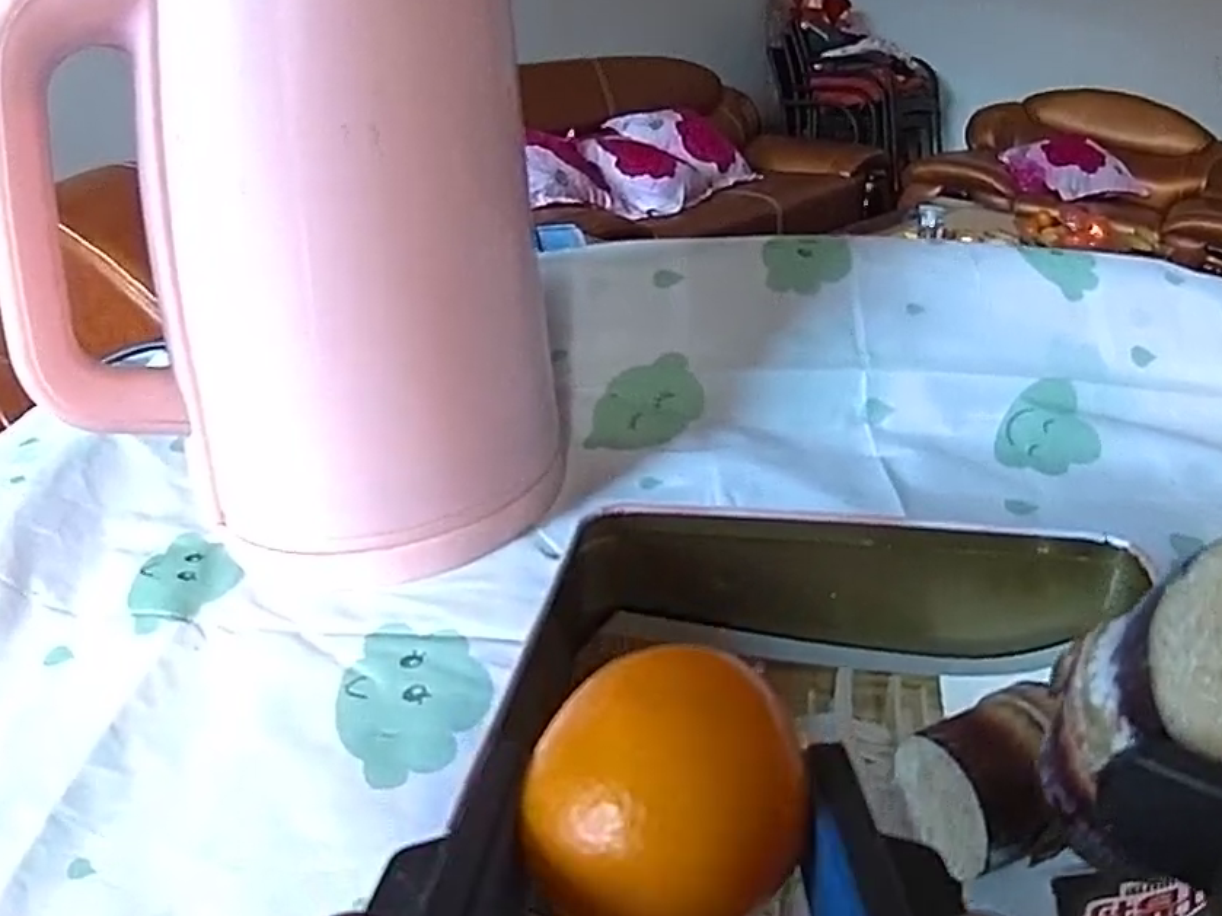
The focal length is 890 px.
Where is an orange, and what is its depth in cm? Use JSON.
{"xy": [661, 794], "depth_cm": 9.6}
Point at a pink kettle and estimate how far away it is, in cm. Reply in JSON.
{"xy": [313, 31], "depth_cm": 20.3}
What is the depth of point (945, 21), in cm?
366.4
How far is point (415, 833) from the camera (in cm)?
19.6
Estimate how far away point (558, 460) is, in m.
0.335
